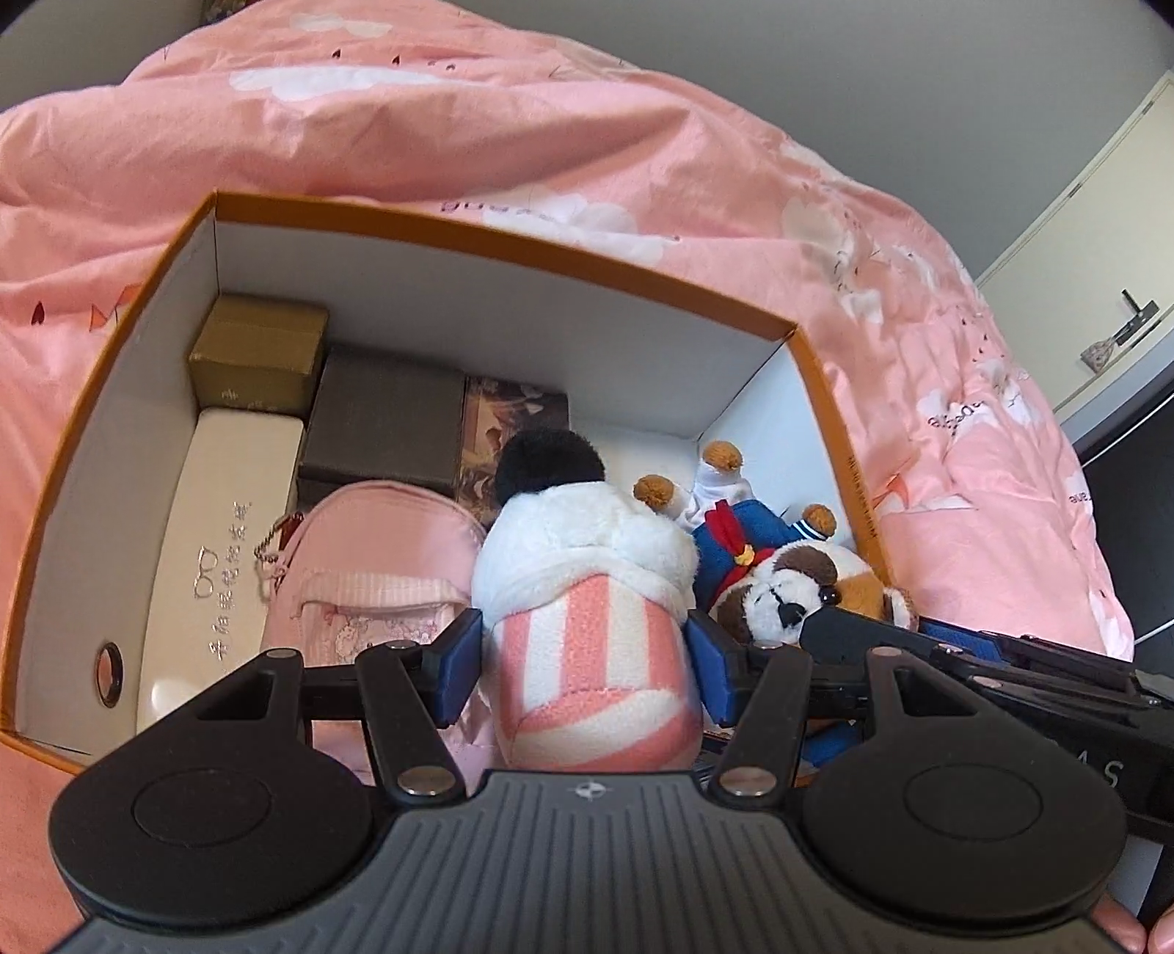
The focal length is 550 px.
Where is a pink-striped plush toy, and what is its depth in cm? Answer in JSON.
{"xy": [580, 577], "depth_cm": 13.3}
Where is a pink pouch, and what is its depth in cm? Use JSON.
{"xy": [376, 564], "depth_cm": 17.9}
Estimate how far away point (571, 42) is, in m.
0.620
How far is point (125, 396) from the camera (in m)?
0.132
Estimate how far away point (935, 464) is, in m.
0.481
